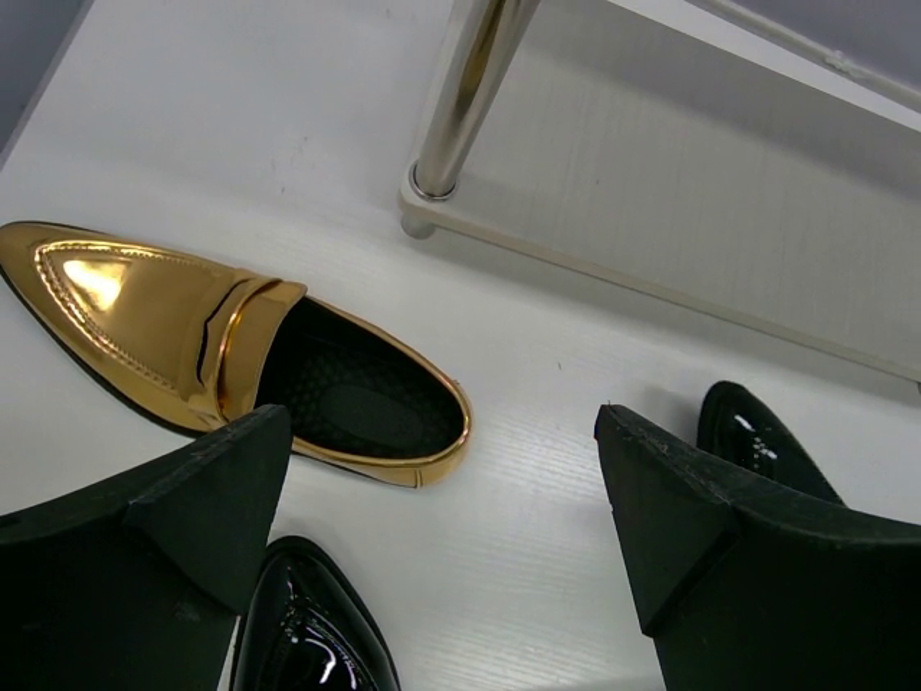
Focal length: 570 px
Does moving the gold loafer to the image centre require increasing its x-coordinate? yes
In the camera image, does the gold loafer fail to be on the gripper's left? no
